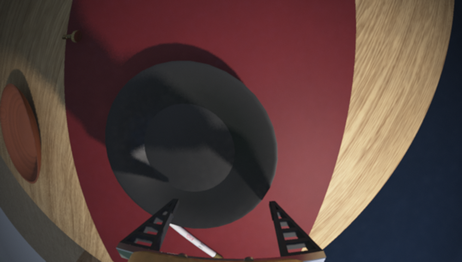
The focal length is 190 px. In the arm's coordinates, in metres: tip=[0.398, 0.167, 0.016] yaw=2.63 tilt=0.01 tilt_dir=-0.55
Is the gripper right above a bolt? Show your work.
Bolt: pixel (74, 36)
Going straight down, the gripper lands at: (224, 196)
Gap right in the picture ≈ -0.142 m
Gap up in the picture ≈ 0.150 m
Picture right, in the arm's axes = (cos(yaw), sin(yaw)) = (cos(2.63), sin(2.63)) = (-0.872, 0.490)
Picture up, in the arm's axes = (-sin(yaw), cos(yaw)) = (-0.490, -0.872)
Move = gap right × picture right + gap up × picture up = -0.142 × (-0.872, 0.490) + 0.150 × (-0.490, -0.872) = (0.050, -0.200) m
New position = tip + move = (0.398, 0.167) + (0.050, -0.200) = (0.448, -0.033) m
Length of the move = √(0.050² + (-0.200)²) = 0.206 m
Lined up (within 0.02 m)? 0.206 ≥ 0.02, so no
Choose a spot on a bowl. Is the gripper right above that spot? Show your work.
Bowl: pixel (24, 133)
Going straight down, the gripper lands at: (224, 196)
Gap right in the picture ≈ -0.312 m
Gap up in the picture ≈ 0.051 m
Picture right, in the arm's axes = (cos(yaw), sin(yaw)) = (cos(2.63), sin(2.63)) = (-0.872, 0.490)
Picture up, in the arm's axes = (-sin(yaw), cos(yaw)) = (-0.490, -0.872)
Move = gap right × picture right + gap up × picture up = -0.312 × (-0.872, 0.490) + 0.051 × (-0.490, -0.872) = (0.247, -0.197) m
New position = tip + move = (0.398, 0.167) + (0.247, -0.197) = (0.645, -0.030) m
Length of the move = √(0.247² + (-0.197)²) = 0.316 m
Lined up (within 0.02 m)? 0.316 ≥ 0.02, so no
